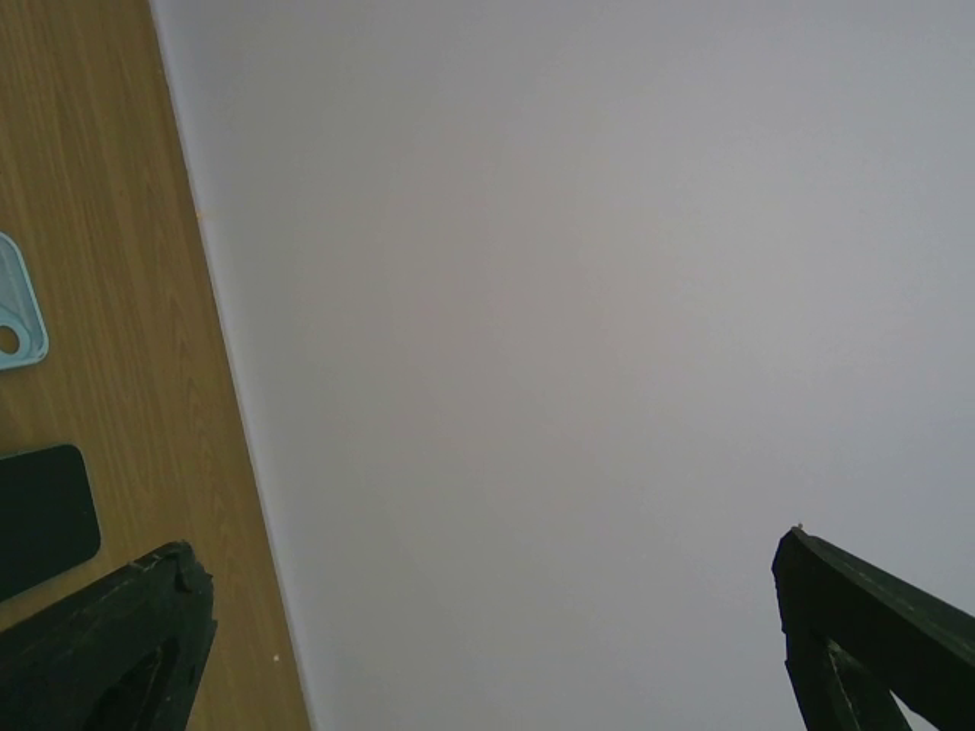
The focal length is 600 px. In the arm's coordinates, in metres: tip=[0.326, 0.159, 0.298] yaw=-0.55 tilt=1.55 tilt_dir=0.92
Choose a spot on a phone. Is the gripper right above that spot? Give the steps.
Phone: at (49, 521)
Where the gripper would land: left of the picture
Error right in the picture ≈ 0.110 m
Error up in the picture ≈ 0.166 m
Picture right, in the arm's axes = (cos(yaw), sin(yaw)) = (cos(-0.55), sin(-0.55)) = (0.853, -0.523)
Picture up, in the arm's axes = (-sin(yaw), cos(yaw)) = (0.523, 0.853)
Move = error right * picture right + error up * picture up = 0.110 * (0.853, -0.523) + 0.166 * (0.523, 0.853) = (0.181, 0.084) m
New position = tip + move = (0.326, 0.159) + (0.181, 0.084) = (0.507, 0.243) m
Distance to move = sqrt(0.181^2 + 0.084^2) = 0.200 m
Lined up (within 0.02 m)? 0.200 >= 0.02, so no
